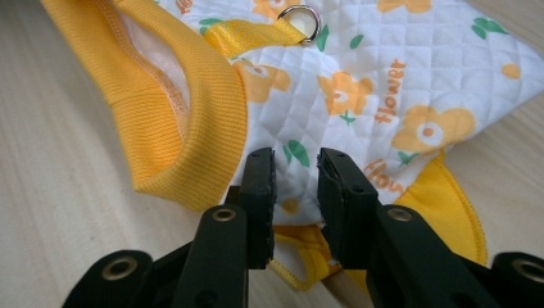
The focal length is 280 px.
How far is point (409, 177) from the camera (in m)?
0.11
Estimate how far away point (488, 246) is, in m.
0.11
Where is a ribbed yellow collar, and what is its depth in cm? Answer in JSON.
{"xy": [193, 110], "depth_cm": 8.8}
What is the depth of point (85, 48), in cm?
11.2
